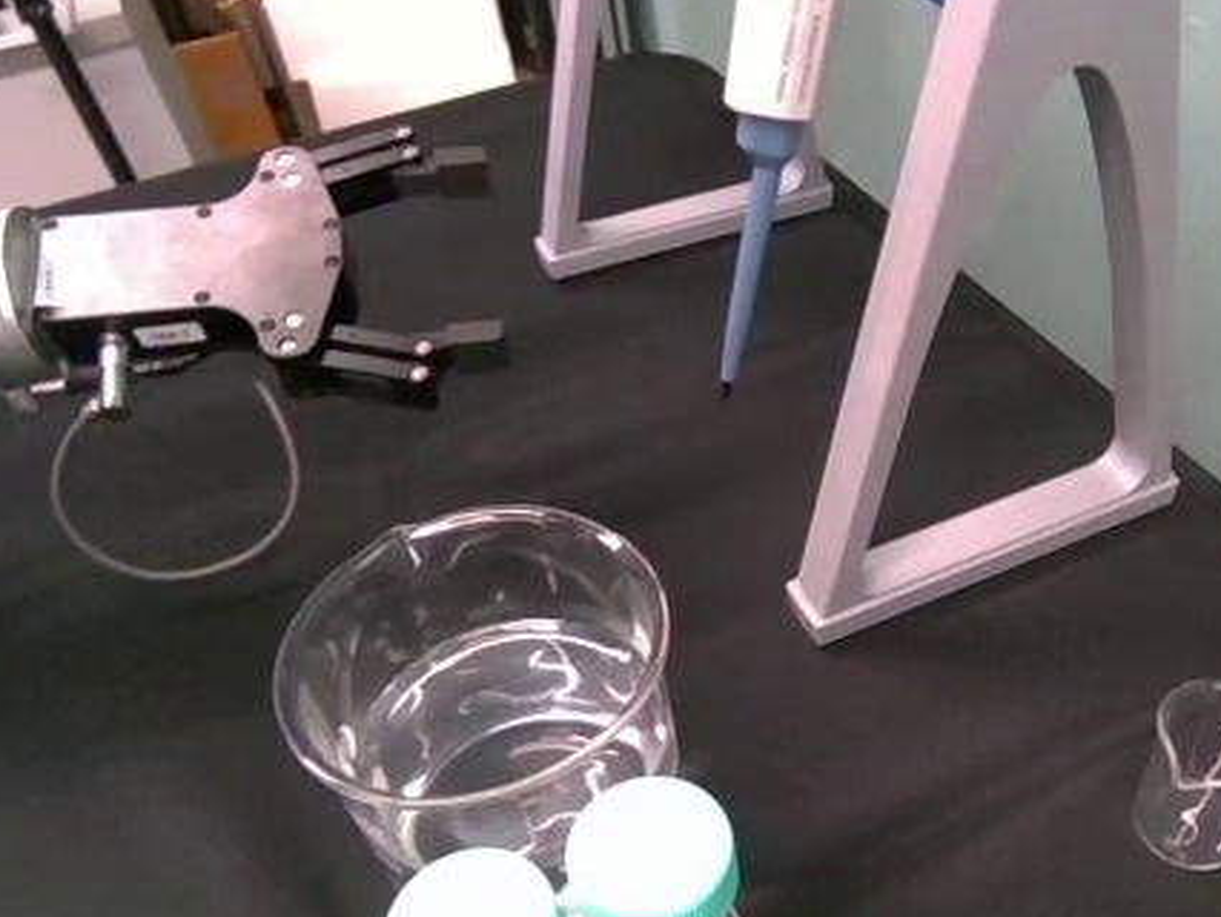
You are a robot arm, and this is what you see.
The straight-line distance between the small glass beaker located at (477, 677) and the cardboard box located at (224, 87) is 2093 millimeters.
